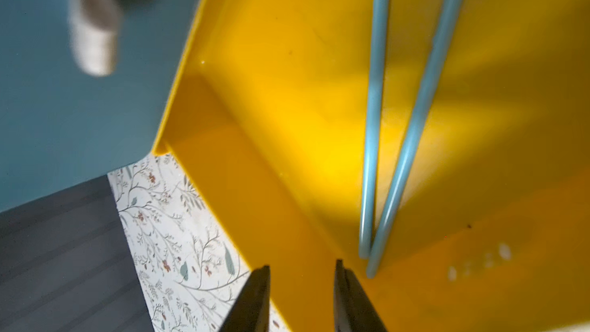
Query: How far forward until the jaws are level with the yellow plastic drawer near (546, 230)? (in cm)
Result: Something like 0.7 centimeters.
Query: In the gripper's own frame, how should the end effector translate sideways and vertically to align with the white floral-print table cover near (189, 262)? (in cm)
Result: It's 14.3 centimeters left and 19.5 centimeters down in the gripper's frame.
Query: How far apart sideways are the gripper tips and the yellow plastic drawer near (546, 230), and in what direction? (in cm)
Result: Just about 8.4 centimeters right.
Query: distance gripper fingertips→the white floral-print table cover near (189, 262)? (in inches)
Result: It's 11.5 inches.
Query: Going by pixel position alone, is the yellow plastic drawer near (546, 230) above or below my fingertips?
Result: In the frame, the yellow plastic drawer near (546, 230) is above the fingertips.
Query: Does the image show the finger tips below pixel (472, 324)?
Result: No.
